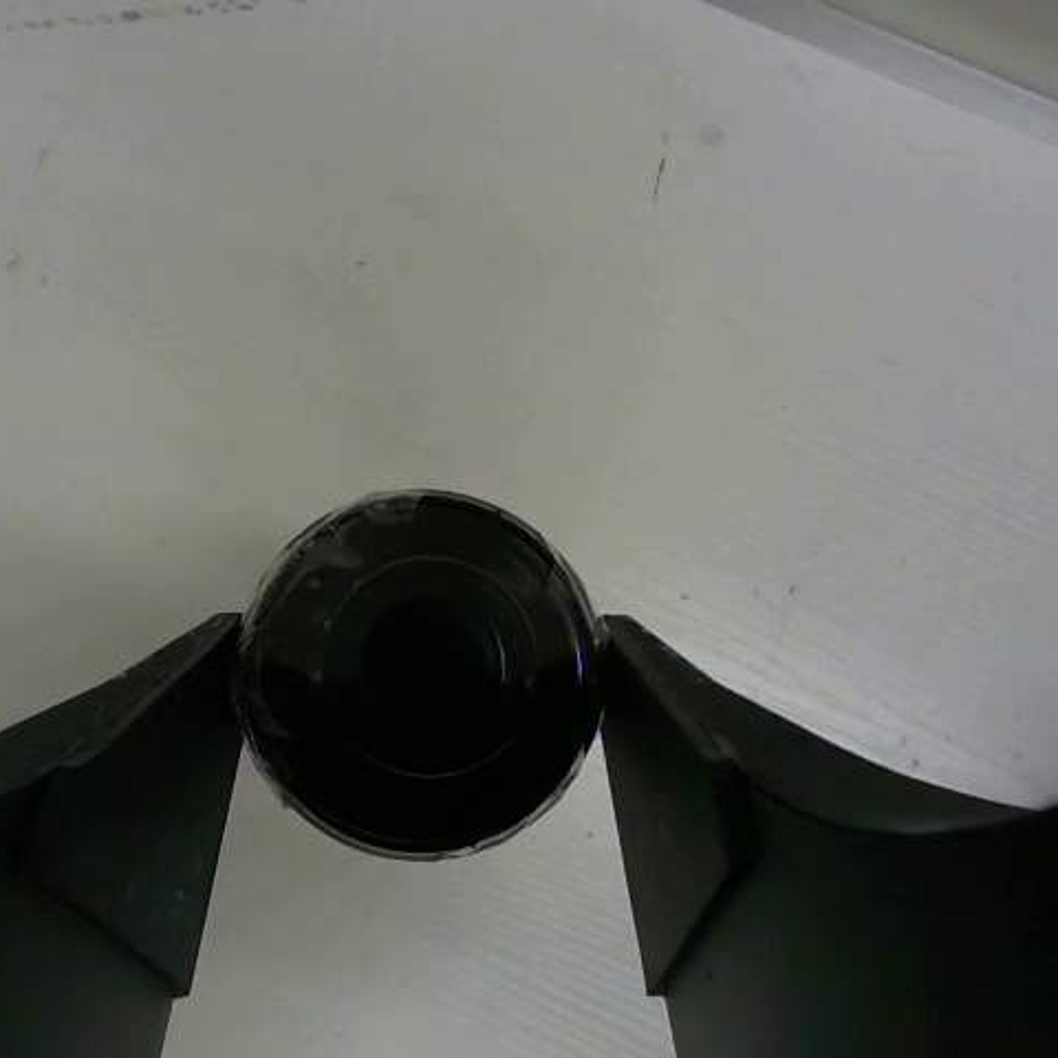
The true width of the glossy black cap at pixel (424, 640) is 6 centimetres.
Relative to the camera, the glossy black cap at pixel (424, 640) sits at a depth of 13 centimetres.
